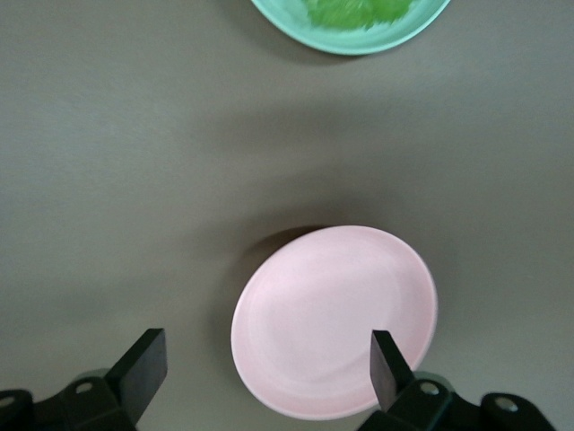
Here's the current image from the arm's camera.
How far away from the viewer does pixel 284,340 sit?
approximately 342 millimetres
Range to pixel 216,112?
approximately 287 millimetres
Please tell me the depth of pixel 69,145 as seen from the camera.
approximately 271 millimetres
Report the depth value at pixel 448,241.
approximately 358 millimetres
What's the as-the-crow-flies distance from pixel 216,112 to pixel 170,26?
approximately 71 millimetres
